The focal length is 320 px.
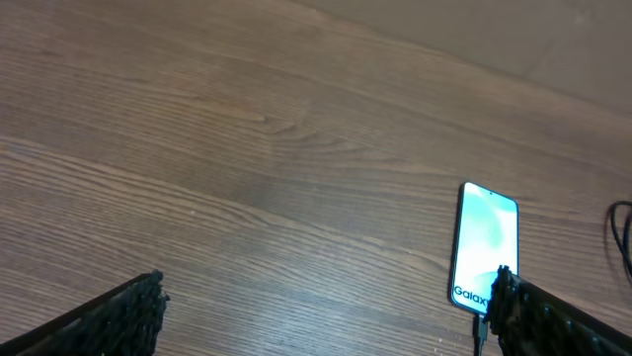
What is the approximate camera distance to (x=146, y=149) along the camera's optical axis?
343mm

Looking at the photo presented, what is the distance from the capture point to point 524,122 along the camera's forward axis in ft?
1.657

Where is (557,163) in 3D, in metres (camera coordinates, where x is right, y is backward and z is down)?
(0.358, -0.473, -0.022)

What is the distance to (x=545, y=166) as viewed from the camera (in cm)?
46.4

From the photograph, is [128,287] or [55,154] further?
[55,154]

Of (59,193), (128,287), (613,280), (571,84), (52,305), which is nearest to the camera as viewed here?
(128,287)

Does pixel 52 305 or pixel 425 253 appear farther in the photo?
pixel 425 253

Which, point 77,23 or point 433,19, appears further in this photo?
point 433,19

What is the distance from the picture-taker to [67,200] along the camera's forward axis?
0.985 ft

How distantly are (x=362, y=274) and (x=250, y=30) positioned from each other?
380 millimetres

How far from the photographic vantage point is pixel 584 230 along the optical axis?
1.373 feet

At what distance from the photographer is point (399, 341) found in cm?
30.2

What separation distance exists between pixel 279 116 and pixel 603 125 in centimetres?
56.1

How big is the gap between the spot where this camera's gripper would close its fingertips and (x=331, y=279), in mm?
232

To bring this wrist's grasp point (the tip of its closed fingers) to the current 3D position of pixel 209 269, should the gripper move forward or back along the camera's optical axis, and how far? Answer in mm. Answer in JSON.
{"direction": "forward", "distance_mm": 202}

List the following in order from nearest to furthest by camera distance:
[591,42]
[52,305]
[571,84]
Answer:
[52,305] < [591,42] < [571,84]

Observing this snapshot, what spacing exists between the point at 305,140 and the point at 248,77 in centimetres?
12.2

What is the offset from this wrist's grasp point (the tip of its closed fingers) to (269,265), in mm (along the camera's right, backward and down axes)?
(-45, -216, 50)

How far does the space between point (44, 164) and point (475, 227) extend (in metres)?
0.462

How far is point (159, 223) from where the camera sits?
308 millimetres

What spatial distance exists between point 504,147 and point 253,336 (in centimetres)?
42.0

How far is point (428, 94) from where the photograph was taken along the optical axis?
1.601ft

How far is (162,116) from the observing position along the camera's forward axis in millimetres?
368

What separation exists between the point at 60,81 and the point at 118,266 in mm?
236

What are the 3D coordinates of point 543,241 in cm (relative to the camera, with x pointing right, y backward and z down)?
(28.2, -39.6, 7.9)

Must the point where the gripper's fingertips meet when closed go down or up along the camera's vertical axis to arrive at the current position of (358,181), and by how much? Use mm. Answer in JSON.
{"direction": "up", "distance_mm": 30}

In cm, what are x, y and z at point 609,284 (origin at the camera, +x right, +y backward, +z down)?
(35.5, -38.6, 12.8)
